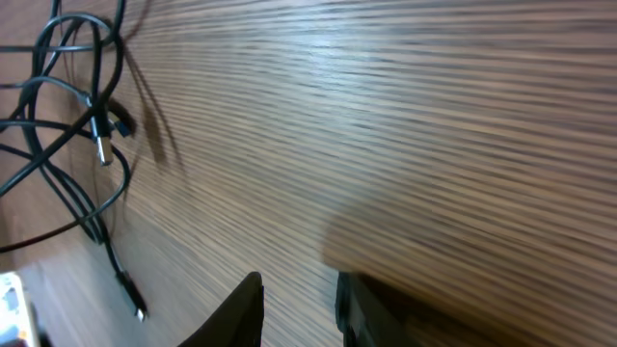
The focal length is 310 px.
Any idea how far pixel 281,90 is from pixel 277,290?
A. 5 inches
B. 3 inches
Answer: B
Depth to pixel 277,290, please.
A. 2 inches
B. 5 inches
Answer: B
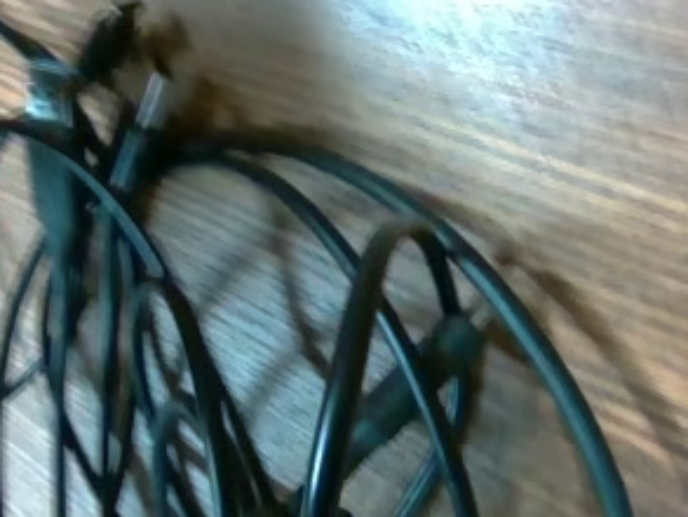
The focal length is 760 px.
Any idea how far pixel 653,473 is from pixel 160,508?
A. 3 inches
B. 5 inches
C. 13 inches
D. 8 inches
Answer: B
Depth to pixel 684,459, please.
A. 2 inches
B. 5 inches
C. 9 inches
D. 17 inches
Answer: B
